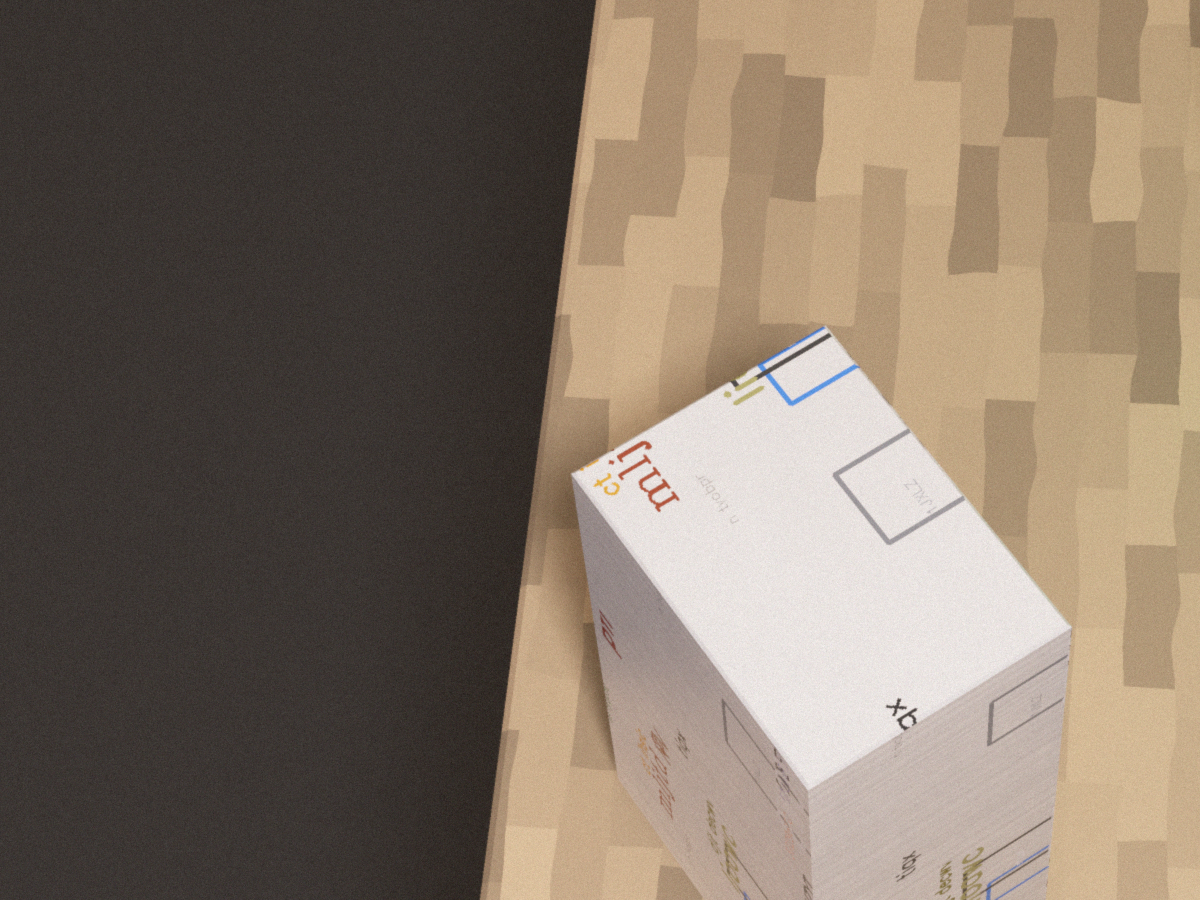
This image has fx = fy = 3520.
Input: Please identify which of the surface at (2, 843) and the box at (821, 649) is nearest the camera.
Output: The box at (821, 649)
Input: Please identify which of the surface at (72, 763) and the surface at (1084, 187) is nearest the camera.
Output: The surface at (1084, 187)
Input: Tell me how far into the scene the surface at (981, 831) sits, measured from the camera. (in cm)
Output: Approximately 82.4 centimeters
